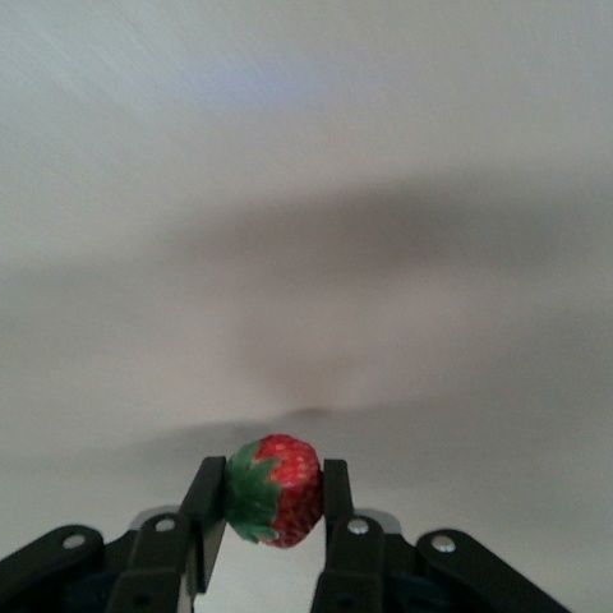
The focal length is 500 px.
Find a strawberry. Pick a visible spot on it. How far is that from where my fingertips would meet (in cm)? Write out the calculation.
Where the fingertips would meet: pixel (277, 488), depth ≈ 16.4 cm
Strawberry: pixel (273, 488), depth ≈ 13.6 cm
Forward = object depth − fingertip depth = 13.6 − 16.4 = -2.8 cm
Right of the fingertips ≈ 0.1 cm
Down from the fingertips ≈ -1.0 cm
Total distance = √(forward² + right² + down²) = √((-2.8)² + 0.1² + (-1.0)²) = 3.0 cm
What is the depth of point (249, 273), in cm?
16.4
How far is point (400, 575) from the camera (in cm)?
10.6
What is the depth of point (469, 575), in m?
0.10
